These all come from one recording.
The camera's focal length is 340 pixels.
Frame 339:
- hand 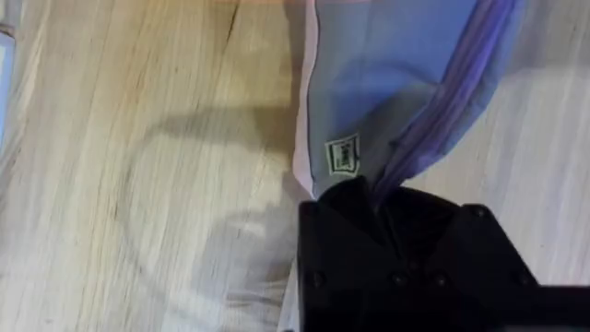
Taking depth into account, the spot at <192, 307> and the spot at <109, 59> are eight inches apart.
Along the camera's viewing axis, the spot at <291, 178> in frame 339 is eleven inches out.
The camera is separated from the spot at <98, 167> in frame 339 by ten inches.
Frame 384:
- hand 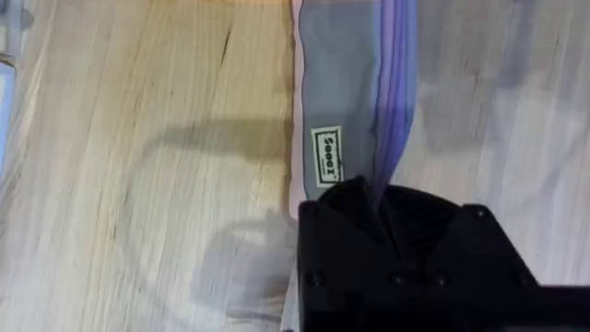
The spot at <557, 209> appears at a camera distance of eleven inches.
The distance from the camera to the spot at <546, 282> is eleven inches.
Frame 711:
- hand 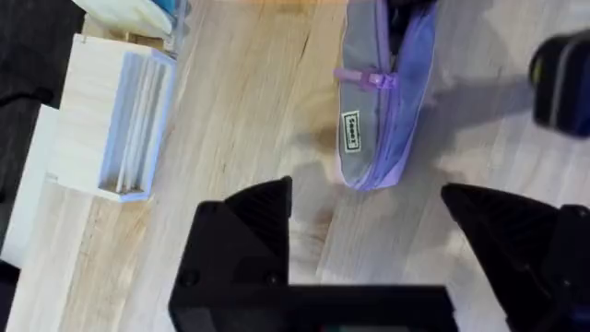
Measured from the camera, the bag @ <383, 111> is eleven inches away.
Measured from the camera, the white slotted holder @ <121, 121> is sixteen inches away.
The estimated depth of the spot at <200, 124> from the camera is seventeen inches.
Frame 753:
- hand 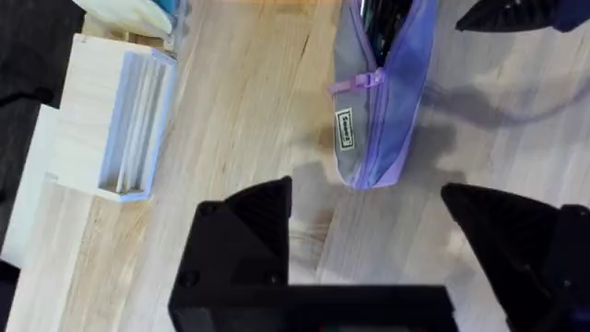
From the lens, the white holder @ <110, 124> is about sixteen inches away.
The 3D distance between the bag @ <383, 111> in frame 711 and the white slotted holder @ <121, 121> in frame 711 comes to twelve inches.
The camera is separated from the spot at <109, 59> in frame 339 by ten inches.
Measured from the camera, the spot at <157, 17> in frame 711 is fifteen inches away.
